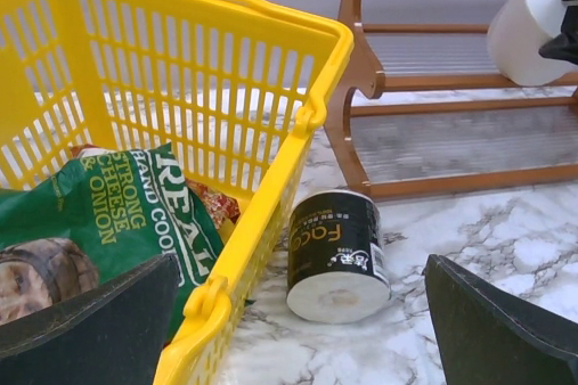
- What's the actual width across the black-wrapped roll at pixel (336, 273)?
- 9.2 cm
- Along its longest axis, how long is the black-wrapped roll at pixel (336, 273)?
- 13.7 cm
